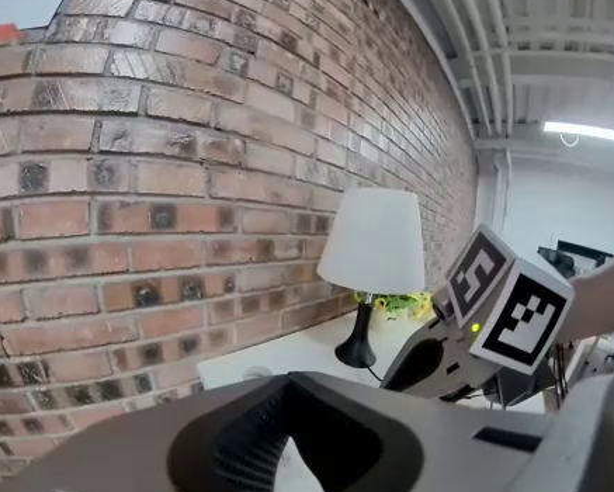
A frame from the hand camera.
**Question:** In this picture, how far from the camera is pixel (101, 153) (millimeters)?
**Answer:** 210 mm

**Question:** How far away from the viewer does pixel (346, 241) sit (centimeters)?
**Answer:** 35.9 cm

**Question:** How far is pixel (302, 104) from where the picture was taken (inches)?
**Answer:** 17.4 in

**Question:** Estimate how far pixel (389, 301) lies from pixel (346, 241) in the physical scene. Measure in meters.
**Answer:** 0.270 m

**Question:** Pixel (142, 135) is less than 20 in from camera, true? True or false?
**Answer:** True

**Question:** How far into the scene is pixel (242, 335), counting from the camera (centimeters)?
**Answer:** 42.0 cm

